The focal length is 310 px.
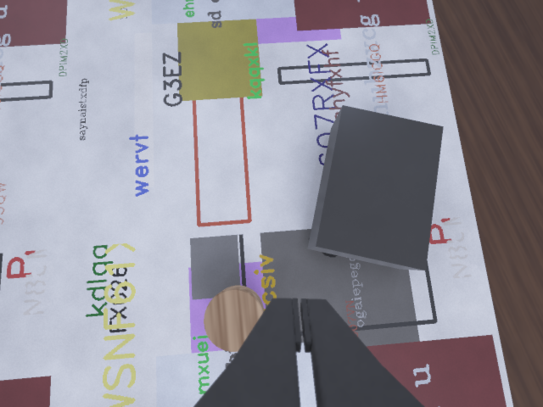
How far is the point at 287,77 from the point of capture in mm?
220

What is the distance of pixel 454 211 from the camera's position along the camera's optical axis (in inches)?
8.08

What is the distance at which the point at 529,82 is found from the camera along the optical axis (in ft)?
0.737

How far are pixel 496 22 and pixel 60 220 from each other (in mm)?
338

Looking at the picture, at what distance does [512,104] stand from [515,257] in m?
0.108

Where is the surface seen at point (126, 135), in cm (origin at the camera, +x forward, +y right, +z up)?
(20.9, -9.7, 4.6)

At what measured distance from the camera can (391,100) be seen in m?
0.219

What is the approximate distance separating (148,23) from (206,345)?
8.84 inches

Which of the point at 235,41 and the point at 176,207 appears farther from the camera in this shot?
the point at 235,41

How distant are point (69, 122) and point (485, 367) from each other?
1.009 feet

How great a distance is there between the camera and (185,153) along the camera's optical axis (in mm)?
208

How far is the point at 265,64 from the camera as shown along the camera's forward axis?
22.2 cm

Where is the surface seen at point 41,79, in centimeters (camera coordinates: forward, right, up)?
(21.5, -15.9, 8.6)

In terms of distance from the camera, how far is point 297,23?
8.98 inches

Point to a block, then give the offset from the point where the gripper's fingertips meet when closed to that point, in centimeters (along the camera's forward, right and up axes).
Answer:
[377,189], offset (7.6, 5.1, 3.9)

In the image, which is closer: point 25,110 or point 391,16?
point 25,110

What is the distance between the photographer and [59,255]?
194mm

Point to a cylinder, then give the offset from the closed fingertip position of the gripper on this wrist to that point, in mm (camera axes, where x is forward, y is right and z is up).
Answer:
(232,316), offset (69, -30, -29)

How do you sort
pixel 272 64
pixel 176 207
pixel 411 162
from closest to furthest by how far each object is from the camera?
pixel 411 162 < pixel 176 207 < pixel 272 64
